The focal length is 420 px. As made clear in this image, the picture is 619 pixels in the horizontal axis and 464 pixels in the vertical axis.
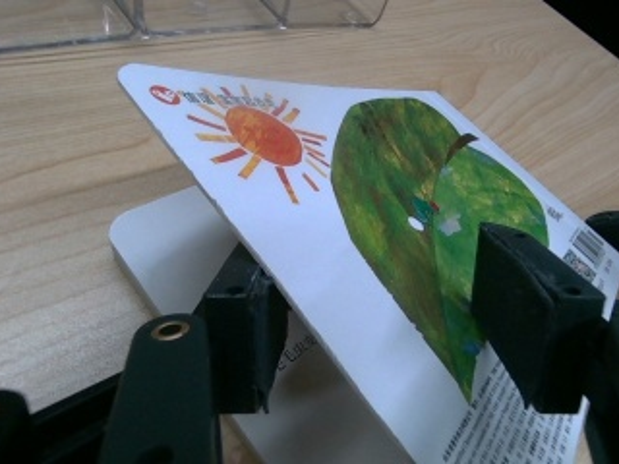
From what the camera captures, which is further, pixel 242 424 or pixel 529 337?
pixel 242 424

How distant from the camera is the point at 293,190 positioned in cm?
9.5

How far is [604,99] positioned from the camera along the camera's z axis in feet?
1.09

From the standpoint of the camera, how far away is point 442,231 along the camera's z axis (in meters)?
0.12

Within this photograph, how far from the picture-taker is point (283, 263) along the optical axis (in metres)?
0.08

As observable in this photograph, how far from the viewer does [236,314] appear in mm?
71

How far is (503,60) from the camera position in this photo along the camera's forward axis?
316mm

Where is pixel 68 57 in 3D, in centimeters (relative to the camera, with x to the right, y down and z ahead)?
(-10.3, -7.5, 18.7)

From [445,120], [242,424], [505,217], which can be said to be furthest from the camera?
[445,120]

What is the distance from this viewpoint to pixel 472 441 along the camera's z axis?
0.07 metres

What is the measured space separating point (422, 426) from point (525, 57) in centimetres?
35.5

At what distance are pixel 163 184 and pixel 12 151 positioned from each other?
0.164ft

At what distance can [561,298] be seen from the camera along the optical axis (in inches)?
2.57

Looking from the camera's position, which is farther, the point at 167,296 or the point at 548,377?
the point at 167,296

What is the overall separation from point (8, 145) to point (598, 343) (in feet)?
0.60

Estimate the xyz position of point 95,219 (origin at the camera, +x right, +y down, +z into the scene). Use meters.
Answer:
(-0.071, -0.004, 0.146)

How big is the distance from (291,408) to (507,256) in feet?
0.21
